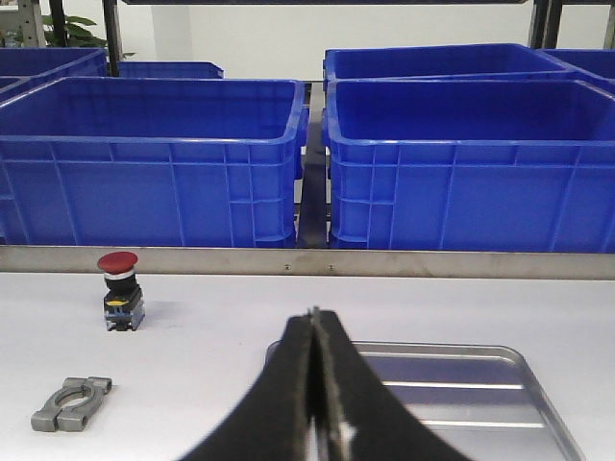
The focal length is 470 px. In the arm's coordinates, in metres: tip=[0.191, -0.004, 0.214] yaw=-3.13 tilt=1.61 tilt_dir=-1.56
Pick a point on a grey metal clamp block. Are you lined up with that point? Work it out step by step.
Grey metal clamp block: pixel (71, 418)
Going straight down, the gripper lands: below the picture
Gap right in the picture: about -0.187 m
Gap up in the picture: about 0.195 m
Picture right, in the arm's axes = (cos(yaw), sin(yaw)) = (cos(-3.13), sin(-3.13)) = (-1.000, -0.012)
Picture up, in the arm's axes = (-sin(yaw), cos(yaw)) = (0.012, -1.000)
Move = gap right * picture right + gap up * picture up = -0.187 * (-1.000, -0.012) + 0.195 * (0.012, -1.000) = (0.189, -0.193) m
Goal = tip + move = (0.191, -0.004) + (0.189, -0.193) = (0.380, -0.197) m
Distance to move = sqrt(0.189^2 + (-0.193)^2) = 0.270 m
Lined up (within 0.02 m)? 0.270 >= 0.02, so no
